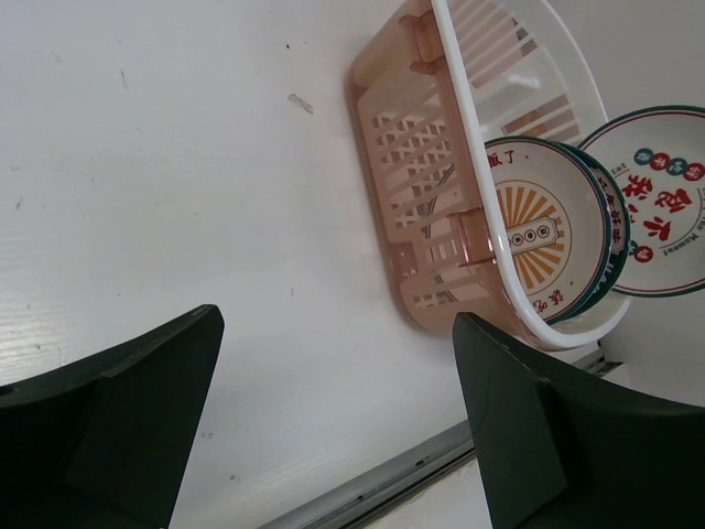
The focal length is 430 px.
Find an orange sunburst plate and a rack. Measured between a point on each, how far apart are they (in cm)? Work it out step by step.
Orange sunburst plate: at (538, 229), depth: about 43.3 cm
Rack: at (419, 165), depth: about 41.2 cm
Offset in the image plane: about 13.6 cm
Depth offset = 43.3 - 41.2 = 2.1 cm
Straight-line distance = sqrt(offset in the image plane^2 + depth offset^2) = sqrt(13.6^2 + 2.1^2) = 13.8 cm
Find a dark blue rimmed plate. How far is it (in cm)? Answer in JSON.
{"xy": [668, 243], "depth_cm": 41.9}
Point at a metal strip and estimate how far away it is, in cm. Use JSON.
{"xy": [375, 490], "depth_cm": 41.9}
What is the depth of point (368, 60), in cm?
46.2
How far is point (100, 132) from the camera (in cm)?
33.0
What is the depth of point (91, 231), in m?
0.312
